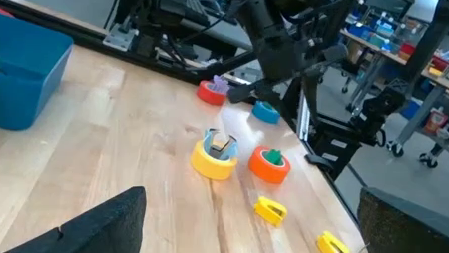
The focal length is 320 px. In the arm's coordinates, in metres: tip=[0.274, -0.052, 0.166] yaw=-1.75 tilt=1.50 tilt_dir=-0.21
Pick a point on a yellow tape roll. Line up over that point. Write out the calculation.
Yellow tape roll: at (215, 168)
Where the gripper would land: below the image
Gap right in the image ≈ 0.041 m
Gap up in the image ≈ 0.280 m
Image right, in the arm's axes = (cos(yaw), sin(yaw)) = (cos(-1.75), sin(-1.75)) = (-0.178, -0.984)
Image up, in the arm's axes = (-sin(yaw), cos(yaw)) = (0.984, -0.178)
Move = gap right · image right + gap up · image up = 0.041 · (-0.178, -0.984) + 0.280 · (0.984, -0.178) = (0.268, -0.090) m
Target = tip + move = (0.274, -0.052) + (0.268, -0.090) = (0.542, -0.142) m
Length of the move = √(0.268² + (-0.090)²) = 0.283 m
Lined up to begin with (within 0.02 m)? 0.283 ≥ 0.02, so no
